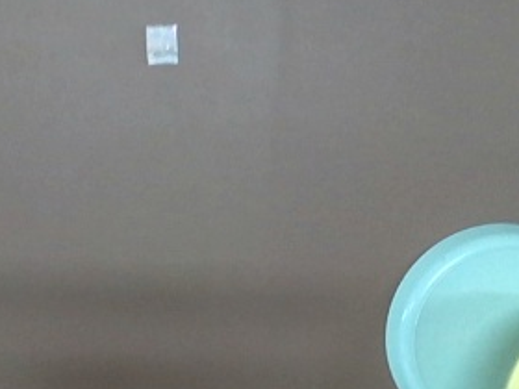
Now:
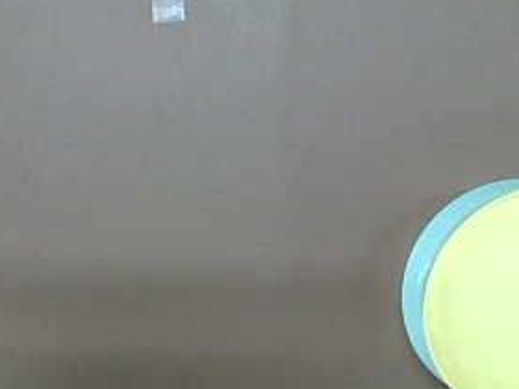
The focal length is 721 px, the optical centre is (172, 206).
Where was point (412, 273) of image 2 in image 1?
[393, 312]
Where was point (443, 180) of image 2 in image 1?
[425, 223]
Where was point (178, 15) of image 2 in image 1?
[172, 58]
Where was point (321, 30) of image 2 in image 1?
[310, 75]
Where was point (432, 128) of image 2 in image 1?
[415, 172]
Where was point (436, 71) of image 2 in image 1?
[420, 117]
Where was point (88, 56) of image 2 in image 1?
[83, 95]
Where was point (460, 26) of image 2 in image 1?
[444, 75]
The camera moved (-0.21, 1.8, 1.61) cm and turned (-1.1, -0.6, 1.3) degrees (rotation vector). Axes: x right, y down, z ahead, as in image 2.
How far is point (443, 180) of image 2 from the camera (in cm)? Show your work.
Match in image 1: (425, 223)
Lens distortion: small
With the camera's turn undone = (425, 223) rotated by (1.1, 0.6, -1.3) degrees = (434, 203)
Disparity in y = 203 - 180 = 23 px
Pixels from centre = 203 - 206 = -3 px
Depth = (focal length × move down - pixels from centre × move ahead) / disparity = (721 × 1.8 - (-3) × 1.61) / 23 = (1297.8 - (-4.83)) / 23 = 1302.63 / 23 = 56.6 cm
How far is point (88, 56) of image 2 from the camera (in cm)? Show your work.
Match in image 1: (83, 95)
Lens distortion: small
With the camera's turn undone = (83, 95) rotated by (1.1, 0.6, -1.3) degrees = (88, 83)
Disparity in y = 83 - 56 = 27 px
Pixels from centre = 83 - 206 = -123 px
Depth = (focal length × move down - pixels from centre × move ahead) / disparity = (721 × 1.8 - (-123) × 1.61) / 27 = (1297.8 - (-198.03)) / 27 = 1495.83 / 27 = 55.4 cm
